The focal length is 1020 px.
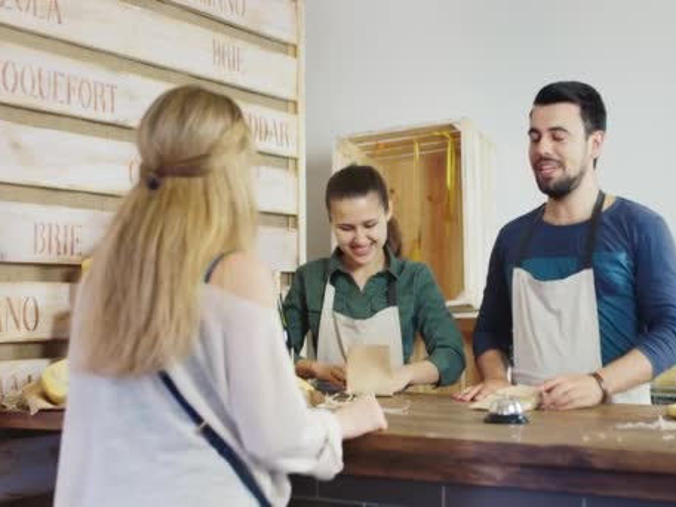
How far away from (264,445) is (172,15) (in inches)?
87.5

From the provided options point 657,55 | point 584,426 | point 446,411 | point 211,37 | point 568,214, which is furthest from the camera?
point 657,55

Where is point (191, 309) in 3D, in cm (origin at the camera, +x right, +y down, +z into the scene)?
(-22, 8, 156)

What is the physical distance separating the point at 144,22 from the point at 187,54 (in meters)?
0.21

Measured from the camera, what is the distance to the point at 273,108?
3860 millimetres

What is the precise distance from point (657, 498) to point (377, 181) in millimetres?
1674

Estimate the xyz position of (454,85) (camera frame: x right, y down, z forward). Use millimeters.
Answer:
(594, -859, 5198)

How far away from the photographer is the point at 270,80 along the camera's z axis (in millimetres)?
3817

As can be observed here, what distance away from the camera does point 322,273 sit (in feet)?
10.7

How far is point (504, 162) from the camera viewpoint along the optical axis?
4999 mm

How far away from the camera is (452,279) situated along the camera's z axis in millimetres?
4742

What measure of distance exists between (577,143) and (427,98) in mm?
2555

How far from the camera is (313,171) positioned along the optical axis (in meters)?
5.58

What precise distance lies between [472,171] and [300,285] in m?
1.50

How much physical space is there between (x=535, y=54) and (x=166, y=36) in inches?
86.0

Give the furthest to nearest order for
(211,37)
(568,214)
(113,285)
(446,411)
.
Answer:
(211,37)
(568,214)
(446,411)
(113,285)

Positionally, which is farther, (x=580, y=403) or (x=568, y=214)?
(x=568, y=214)

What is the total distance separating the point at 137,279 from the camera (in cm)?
159

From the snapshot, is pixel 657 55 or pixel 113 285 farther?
pixel 657 55

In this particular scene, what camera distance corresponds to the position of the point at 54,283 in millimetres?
2973

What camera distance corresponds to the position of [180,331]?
155 centimetres

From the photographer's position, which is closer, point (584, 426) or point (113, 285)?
point (113, 285)

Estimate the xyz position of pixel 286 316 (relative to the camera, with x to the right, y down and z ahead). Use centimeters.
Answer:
(-17, 21, 334)
